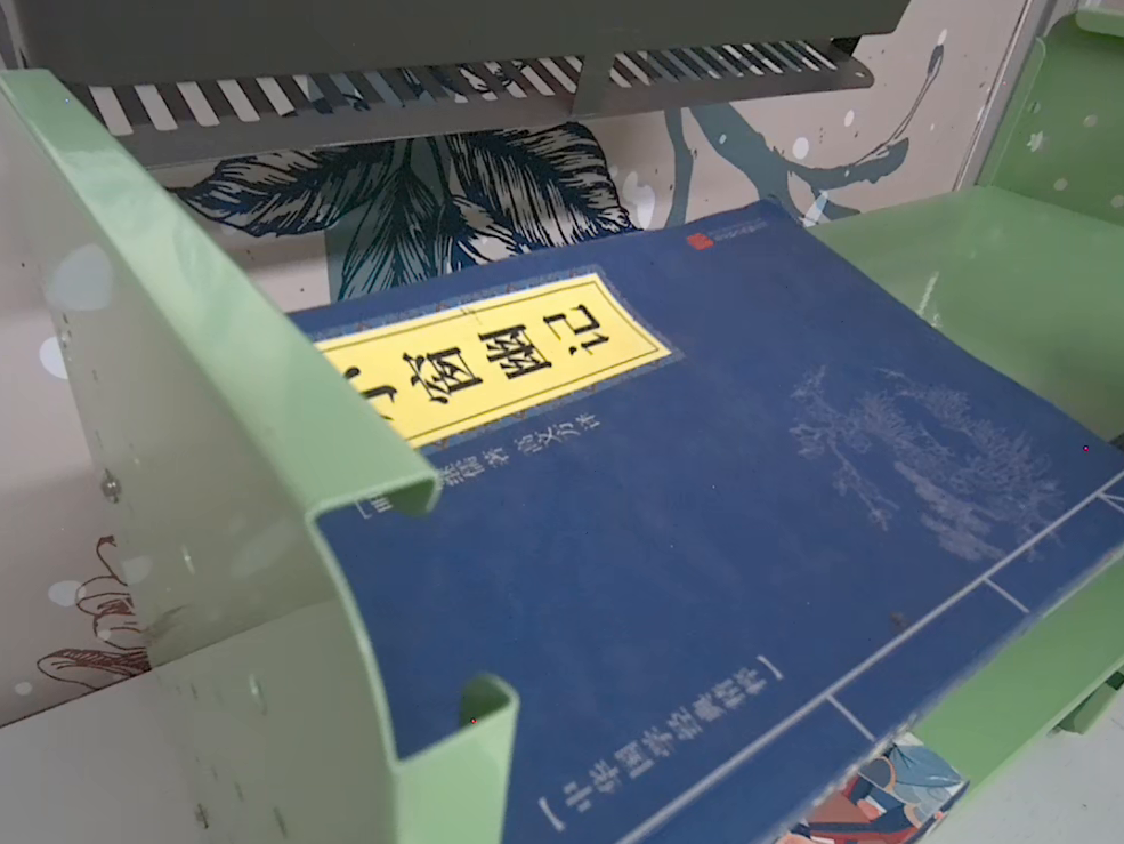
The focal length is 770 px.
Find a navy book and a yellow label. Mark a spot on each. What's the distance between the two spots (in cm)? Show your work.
Navy book: at (755, 515), depth ≈ 15.0 cm
Yellow label: at (459, 368), depth ≈ 17.0 cm
Offset in the image plane ≈ 6.6 cm
Depth offset = 17.0 − 15.0 = 2.0 cm
Distance = √(offset in the image plane² + depth offset²) = √(6.6² + 2.0²) = 6.9 cm
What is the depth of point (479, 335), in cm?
17.8
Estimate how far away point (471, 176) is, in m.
0.485
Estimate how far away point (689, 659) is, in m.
0.125
